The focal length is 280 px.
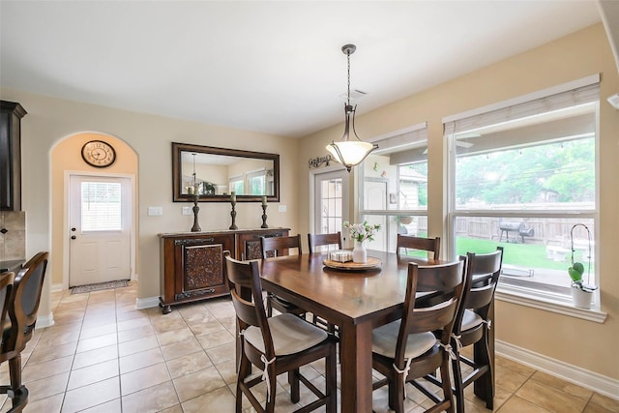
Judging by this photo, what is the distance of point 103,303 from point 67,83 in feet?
9.01

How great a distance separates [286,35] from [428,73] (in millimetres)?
1417

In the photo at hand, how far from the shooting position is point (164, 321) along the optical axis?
10.3ft

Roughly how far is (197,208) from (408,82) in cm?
303

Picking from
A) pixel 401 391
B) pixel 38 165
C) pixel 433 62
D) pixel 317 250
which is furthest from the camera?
pixel 317 250

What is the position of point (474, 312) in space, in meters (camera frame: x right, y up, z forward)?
(1.10, -0.71, 1.85)

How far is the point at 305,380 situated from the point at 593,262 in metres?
2.25

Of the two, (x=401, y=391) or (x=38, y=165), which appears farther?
(x=38, y=165)

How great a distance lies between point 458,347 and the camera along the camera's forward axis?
1.54m

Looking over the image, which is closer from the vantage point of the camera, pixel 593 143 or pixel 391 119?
pixel 593 143

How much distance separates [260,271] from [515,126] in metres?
2.51

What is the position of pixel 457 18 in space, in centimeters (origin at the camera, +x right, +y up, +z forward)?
(99, 126, 186)

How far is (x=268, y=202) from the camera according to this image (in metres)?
4.64

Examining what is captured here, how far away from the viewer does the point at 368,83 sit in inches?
111

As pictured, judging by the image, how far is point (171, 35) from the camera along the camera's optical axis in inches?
79.9

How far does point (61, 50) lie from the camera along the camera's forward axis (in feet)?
7.24

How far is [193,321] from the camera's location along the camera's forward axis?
10.3 ft

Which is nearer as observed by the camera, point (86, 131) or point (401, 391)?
point (401, 391)

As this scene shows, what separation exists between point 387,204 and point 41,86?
4.02 meters

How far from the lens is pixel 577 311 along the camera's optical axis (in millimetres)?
2010

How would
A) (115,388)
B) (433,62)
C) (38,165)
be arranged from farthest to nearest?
1. (38,165)
2. (433,62)
3. (115,388)

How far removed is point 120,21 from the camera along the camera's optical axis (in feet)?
6.19

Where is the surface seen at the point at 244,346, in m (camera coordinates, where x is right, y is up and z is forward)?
(-0.37, -0.79, 1.57)
